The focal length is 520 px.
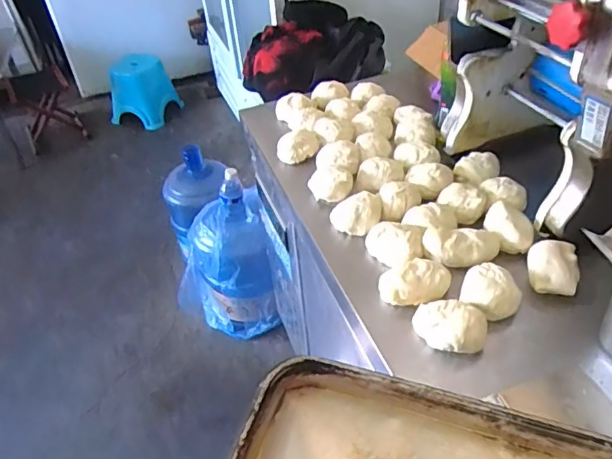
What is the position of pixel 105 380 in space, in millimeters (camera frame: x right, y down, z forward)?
(-628, 472, 1627)

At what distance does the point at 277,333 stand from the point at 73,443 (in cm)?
67.6

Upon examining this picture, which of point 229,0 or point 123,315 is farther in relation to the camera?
point 229,0

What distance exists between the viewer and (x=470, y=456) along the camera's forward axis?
412 millimetres

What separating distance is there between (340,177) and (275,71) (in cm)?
66.0

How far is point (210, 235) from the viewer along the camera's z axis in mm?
1469

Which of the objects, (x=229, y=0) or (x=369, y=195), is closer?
(x=369, y=195)

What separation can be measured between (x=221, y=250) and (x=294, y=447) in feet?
3.374

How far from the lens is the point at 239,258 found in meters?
1.454

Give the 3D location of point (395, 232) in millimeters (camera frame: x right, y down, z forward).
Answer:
(122, 4, 708)

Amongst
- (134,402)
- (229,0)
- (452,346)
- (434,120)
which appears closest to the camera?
(452,346)

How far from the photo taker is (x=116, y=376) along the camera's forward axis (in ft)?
5.258

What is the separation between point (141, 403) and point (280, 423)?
130.6 cm

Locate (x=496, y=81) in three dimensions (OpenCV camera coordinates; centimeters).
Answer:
(29.7, -23.0, 80.9)

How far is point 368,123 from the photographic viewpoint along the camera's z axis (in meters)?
0.945

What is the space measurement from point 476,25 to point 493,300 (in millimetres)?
385

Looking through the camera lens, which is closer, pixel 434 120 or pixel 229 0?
pixel 434 120

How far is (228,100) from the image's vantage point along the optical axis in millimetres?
2791

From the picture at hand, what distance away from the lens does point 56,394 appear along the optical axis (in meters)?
1.679

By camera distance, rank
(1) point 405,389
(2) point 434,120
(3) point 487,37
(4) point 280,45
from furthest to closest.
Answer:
(4) point 280,45 > (2) point 434,120 > (3) point 487,37 > (1) point 405,389

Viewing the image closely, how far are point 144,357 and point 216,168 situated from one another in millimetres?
651

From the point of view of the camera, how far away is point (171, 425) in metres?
1.364

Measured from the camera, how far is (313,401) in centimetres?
44.1
